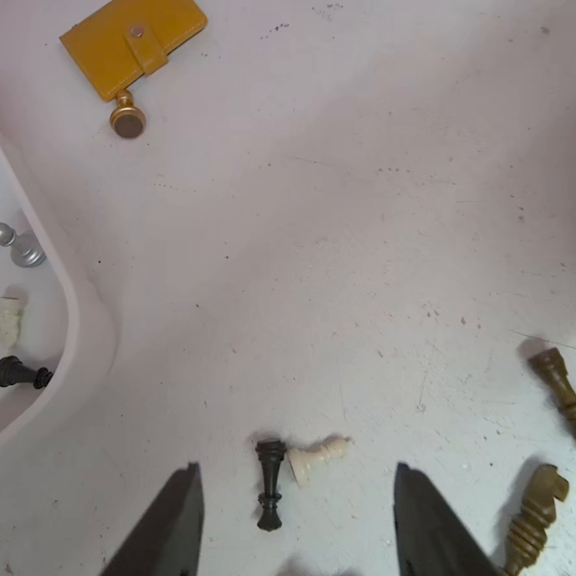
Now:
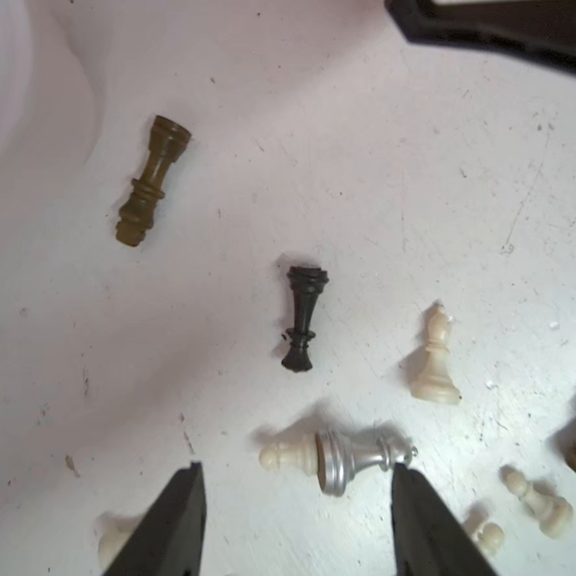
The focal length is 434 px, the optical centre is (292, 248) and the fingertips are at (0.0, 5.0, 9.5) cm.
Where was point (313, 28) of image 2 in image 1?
[266, 263]
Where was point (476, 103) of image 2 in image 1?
[382, 302]
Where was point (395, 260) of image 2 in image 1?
[339, 426]
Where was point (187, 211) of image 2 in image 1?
[182, 405]
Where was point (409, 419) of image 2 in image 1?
[366, 564]
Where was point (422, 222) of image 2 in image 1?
[355, 394]
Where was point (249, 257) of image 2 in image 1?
[229, 437]
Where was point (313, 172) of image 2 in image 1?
[272, 364]
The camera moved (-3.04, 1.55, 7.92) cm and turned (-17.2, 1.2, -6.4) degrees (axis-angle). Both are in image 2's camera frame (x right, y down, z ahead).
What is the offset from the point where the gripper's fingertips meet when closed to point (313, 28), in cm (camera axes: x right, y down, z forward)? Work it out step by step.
Match in image 1: (266, 263)
Lens distortion: small, but non-square pixels can throw off triangulation
Estimated depth ≈ 20.0 cm
Right of the camera ≈ 1.0 cm
Down from the camera ≈ -9.5 cm
From the fingertips = (right, down, depth) - fingertips = (1.0, -9.5, 20.0) - (0.0, 5.0, 9.5) = (1.0, -14.5, 10.5) cm
Between the fingers? no
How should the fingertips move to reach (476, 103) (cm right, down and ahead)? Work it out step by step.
Match in image 1: (382, 302)
Lens distortion: small
Corrected for the turn = (382, 302) rotated by (17.2, -1.2, 6.4) degrees = (374, 180)
Parallax in x = 374 - 476 = -102 px
Pixels from centre = 374 - 292 = 82 px
Depth = (focal length * move right - pixels from centre * move ahead) / parallax = (434 * (-3.04) - 82 * 7.92) / (-102) = (-1319.36 - 649.44) / (-102) = -1968.8 / (-102) = 19.3 cm
Right of the camera ≈ 8.2 cm
Down from the camera ≈ -6.0 cm
From the fingertips = (right, down, depth) - fingertips = (8.2, -6.0, 19.3) - (0.0, 5.0, 9.5) = (8.2, -11.0, 9.8) cm
Between the fingers? no
